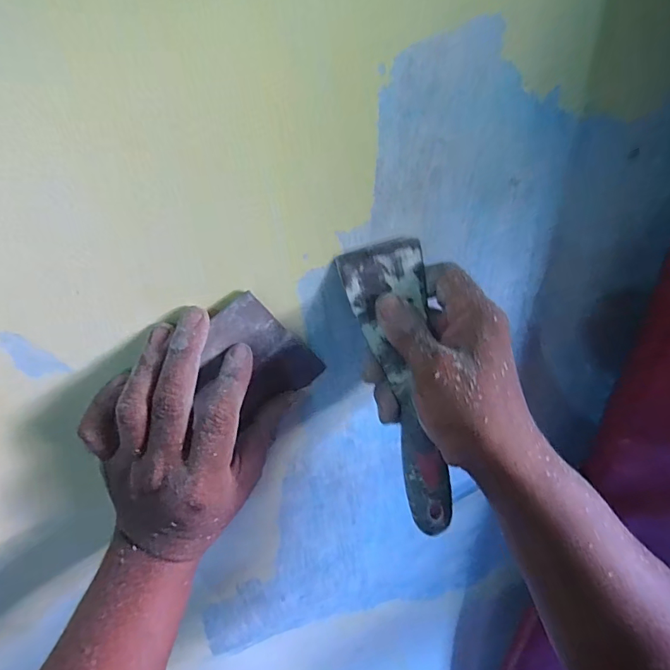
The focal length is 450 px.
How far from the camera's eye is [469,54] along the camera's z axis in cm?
26.5

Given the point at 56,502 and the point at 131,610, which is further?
the point at 56,502

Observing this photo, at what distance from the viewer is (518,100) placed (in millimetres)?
292

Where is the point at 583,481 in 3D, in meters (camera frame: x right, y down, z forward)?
(0.152, 0.090, 0.275)

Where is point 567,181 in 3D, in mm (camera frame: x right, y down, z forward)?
(181, -120, 350)

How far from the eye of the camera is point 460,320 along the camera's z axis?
0.927 ft

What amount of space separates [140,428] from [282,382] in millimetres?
107

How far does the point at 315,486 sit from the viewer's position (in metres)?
0.433

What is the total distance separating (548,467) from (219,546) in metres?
0.299

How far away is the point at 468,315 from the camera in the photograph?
27.9 centimetres

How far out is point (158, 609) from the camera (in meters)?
0.297

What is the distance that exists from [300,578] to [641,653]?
1.142 feet

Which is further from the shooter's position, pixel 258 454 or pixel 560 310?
pixel 560 310

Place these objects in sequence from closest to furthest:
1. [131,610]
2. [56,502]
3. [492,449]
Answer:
[492,449] < [131,610] < [56,502]

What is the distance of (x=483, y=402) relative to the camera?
25.4 cm

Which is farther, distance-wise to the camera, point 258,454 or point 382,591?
point 382,591

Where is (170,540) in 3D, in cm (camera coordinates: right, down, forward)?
(-11.2, 14.0, 30.5)

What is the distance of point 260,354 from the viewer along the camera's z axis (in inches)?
12.38

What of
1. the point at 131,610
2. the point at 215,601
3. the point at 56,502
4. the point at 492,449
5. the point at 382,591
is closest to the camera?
the point at 492,449

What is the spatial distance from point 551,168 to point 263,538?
1.360 ft

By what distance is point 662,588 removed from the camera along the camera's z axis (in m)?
0.276

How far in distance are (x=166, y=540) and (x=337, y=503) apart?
201 millimetres

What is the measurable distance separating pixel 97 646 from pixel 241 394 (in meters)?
0.176
